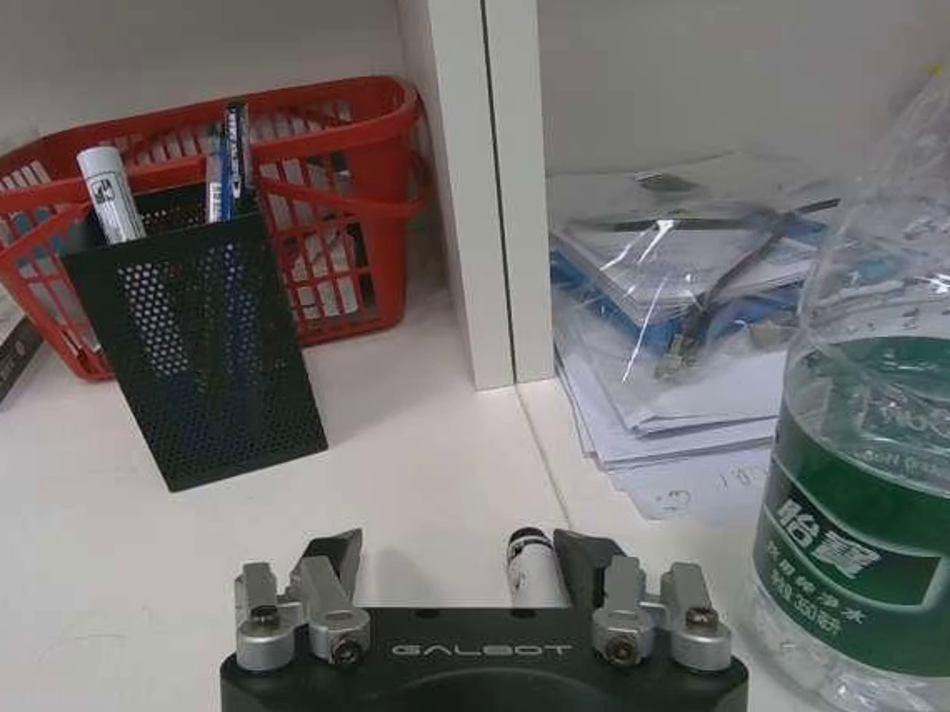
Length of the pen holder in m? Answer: 0.131 m
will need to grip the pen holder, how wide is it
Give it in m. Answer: 0.070 m
